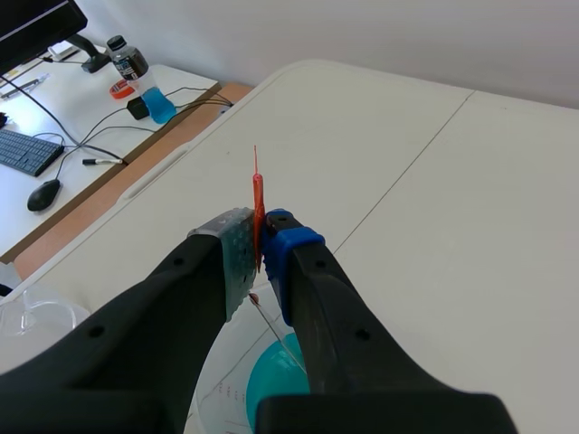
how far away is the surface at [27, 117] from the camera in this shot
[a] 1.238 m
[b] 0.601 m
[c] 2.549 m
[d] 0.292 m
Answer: [a]
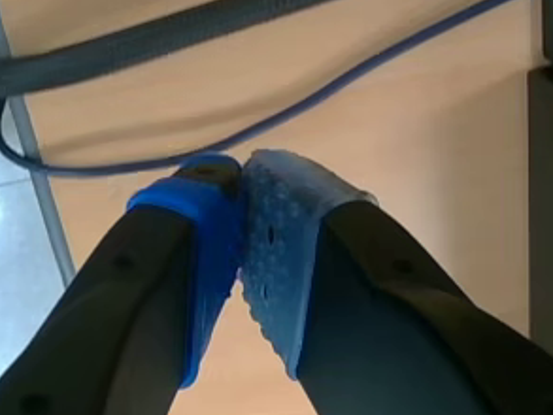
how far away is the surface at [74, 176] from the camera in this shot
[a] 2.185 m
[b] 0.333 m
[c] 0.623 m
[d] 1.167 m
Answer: [b]
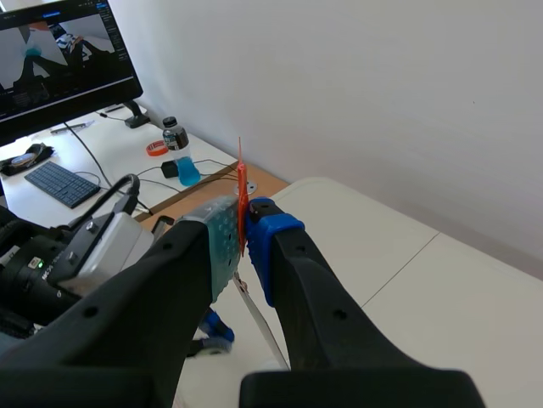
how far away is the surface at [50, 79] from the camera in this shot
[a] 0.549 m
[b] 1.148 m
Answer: [b]
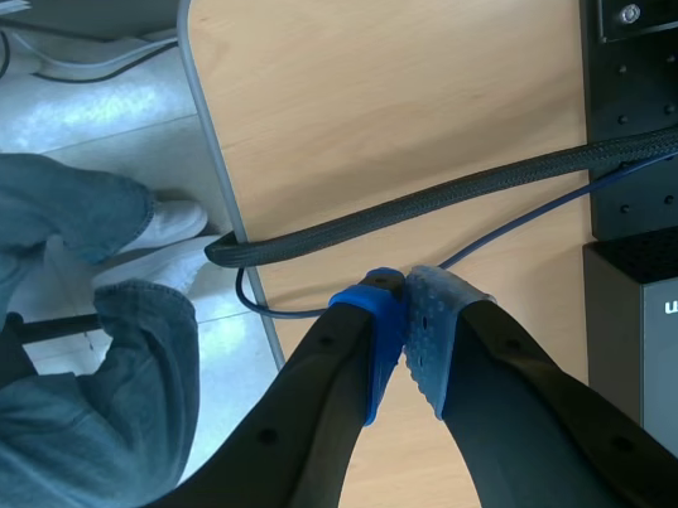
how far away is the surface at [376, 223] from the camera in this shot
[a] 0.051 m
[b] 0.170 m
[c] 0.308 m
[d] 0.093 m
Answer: [c]
